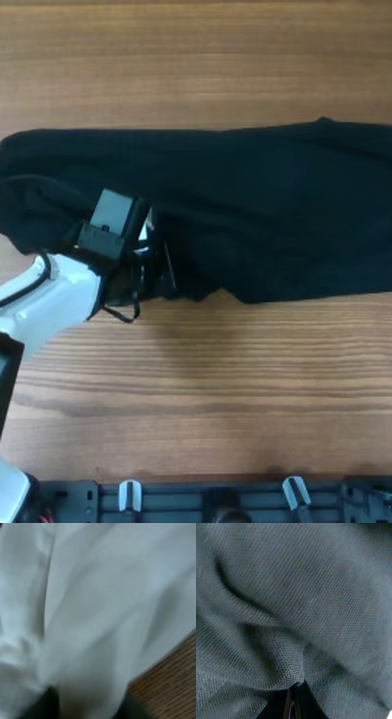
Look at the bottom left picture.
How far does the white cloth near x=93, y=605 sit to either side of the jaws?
Right by 0.004m.
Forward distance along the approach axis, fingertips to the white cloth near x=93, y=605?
Around 0.014m.
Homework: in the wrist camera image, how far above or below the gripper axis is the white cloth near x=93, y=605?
Up by 0.040m.
